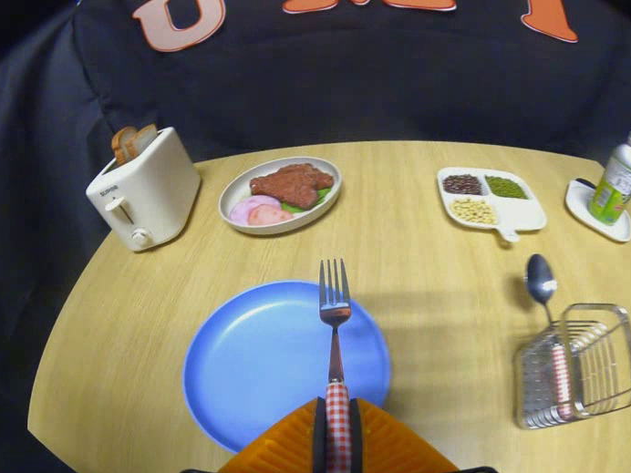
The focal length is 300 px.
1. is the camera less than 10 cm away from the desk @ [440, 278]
no
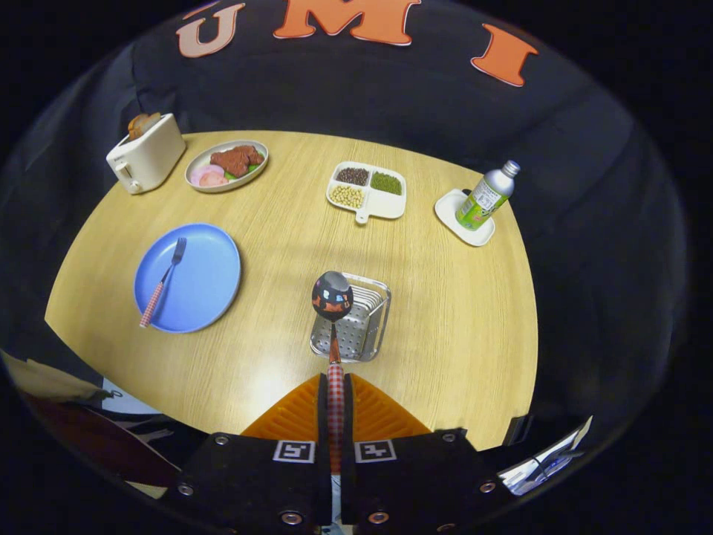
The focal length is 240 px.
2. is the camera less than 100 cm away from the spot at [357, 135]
yes
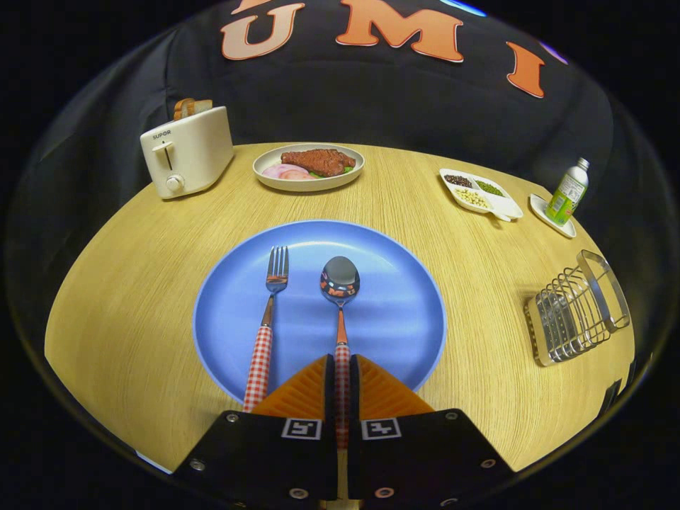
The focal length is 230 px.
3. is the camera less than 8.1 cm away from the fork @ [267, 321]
no
